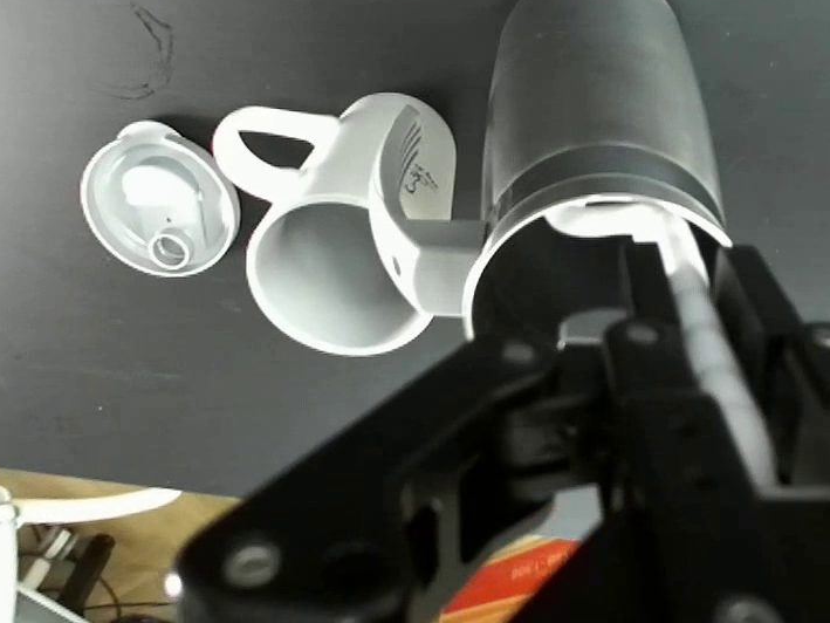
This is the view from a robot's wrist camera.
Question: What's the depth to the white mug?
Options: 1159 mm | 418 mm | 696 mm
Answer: 418 mm

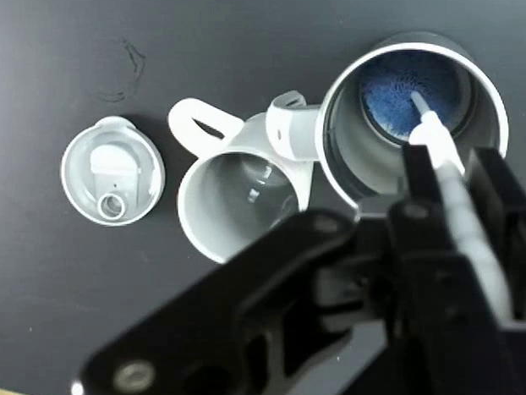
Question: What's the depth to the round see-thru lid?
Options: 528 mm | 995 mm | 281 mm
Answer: 528 mm

